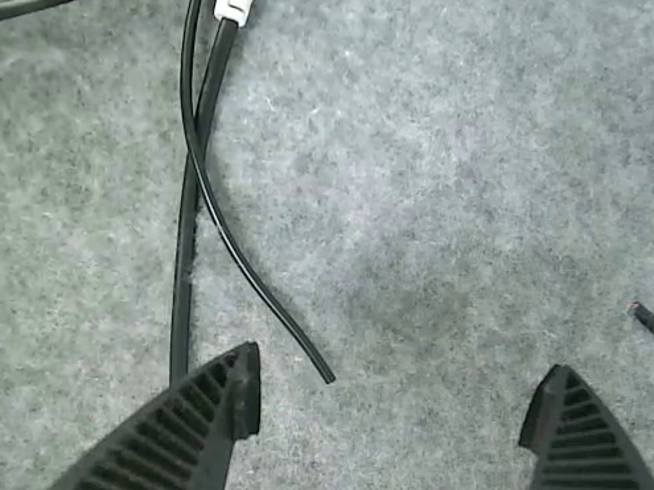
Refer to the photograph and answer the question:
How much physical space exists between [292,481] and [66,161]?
0.120m

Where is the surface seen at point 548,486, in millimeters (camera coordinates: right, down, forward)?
(32, 35, 89)

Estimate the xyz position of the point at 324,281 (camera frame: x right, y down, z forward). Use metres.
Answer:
(-0.001, 0.012, 0.188)

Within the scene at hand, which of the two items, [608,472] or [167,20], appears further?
[167,20]

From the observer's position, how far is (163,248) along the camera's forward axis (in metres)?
0.181

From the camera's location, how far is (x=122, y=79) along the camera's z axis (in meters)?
0.183

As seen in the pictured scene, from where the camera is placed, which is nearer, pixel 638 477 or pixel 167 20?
pixel 638 477

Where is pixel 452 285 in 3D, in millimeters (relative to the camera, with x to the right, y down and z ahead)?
(40, 13, 193)

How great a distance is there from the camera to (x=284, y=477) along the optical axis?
182mm

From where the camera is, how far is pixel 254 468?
0.181 metres

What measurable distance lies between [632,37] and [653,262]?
0.075 meters

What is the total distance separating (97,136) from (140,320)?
5.8cm

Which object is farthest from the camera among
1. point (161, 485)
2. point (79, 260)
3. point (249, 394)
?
point (79, 260)

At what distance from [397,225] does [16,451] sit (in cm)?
13.4

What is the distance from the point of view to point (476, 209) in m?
0.196

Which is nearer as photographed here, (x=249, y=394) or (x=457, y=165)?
(x=249, y=394)

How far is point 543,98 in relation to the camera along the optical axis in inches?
7.95

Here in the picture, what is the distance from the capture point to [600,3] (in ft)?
0.680

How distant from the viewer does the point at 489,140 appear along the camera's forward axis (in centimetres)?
19.8

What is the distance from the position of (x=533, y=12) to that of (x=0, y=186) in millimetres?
177

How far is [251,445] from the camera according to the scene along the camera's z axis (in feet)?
0.596

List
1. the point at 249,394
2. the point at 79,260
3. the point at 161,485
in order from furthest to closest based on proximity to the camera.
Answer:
1. the point at 79,260
2. the point at 249,394
3. the point at 161,485

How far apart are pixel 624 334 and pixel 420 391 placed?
0.069 metres
